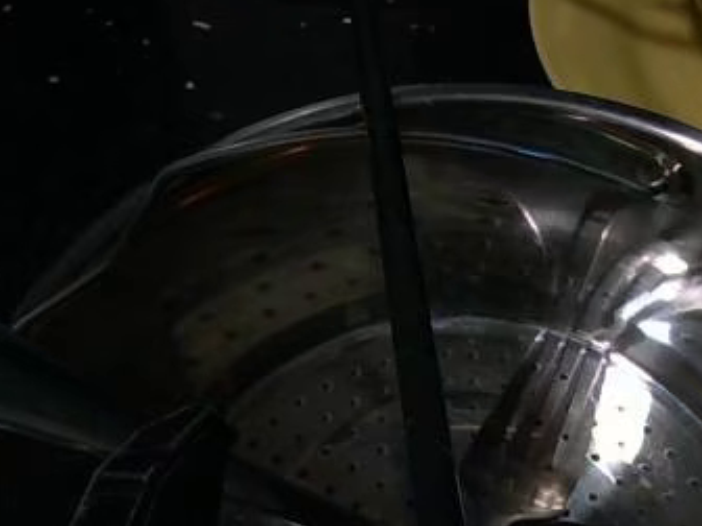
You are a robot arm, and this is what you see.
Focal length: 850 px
viewer distance to the spot at pixel <184, 136>: 28 cm
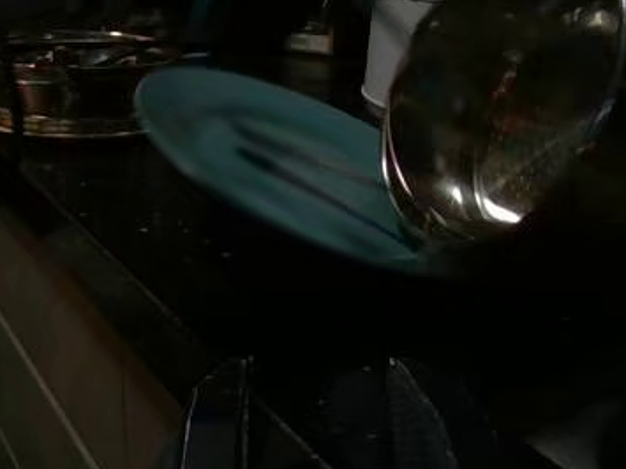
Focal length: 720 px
viewer distance to the spot at pixel <14, 309>: 69 cm
